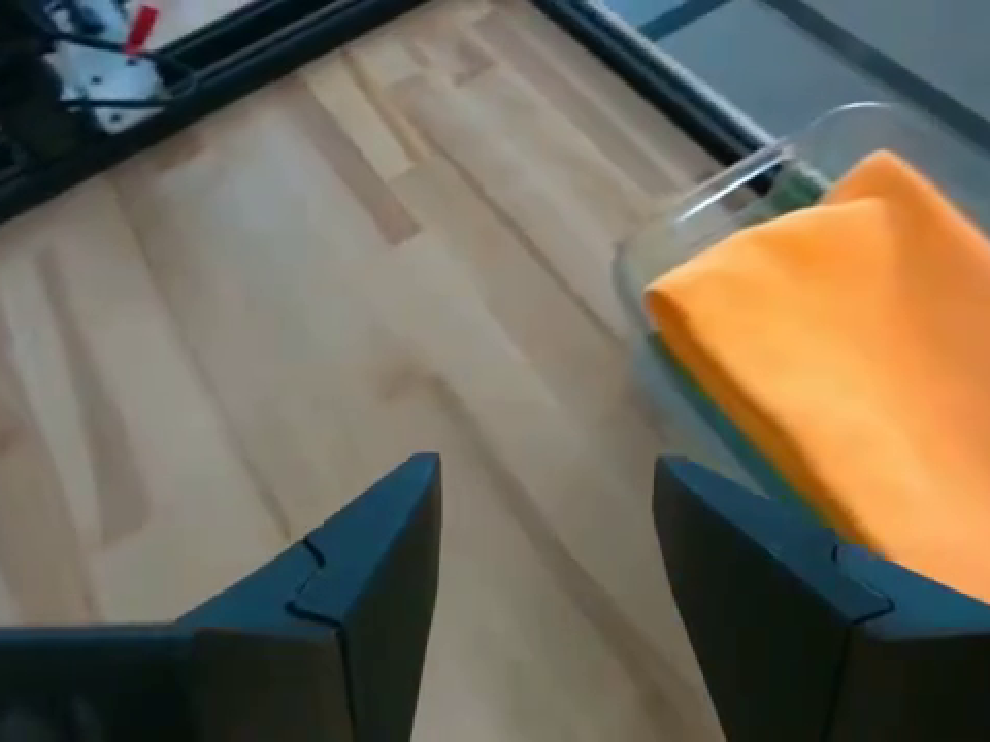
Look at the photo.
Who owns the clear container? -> The photo can't show who owns it, so I can't tell.
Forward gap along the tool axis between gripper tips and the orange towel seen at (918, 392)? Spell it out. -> seventeen centimetres
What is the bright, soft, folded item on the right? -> A folded orange cloth.
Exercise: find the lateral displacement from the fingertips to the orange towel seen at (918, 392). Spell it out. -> right by seventeen centimetres
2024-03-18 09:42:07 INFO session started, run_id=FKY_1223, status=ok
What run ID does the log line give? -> The run ID is FKY_1223.
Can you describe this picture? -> A gripper's two dark jaws are above a wooden surface, with a folded orange cloth in a clear container on the right and dark rails along the edges.
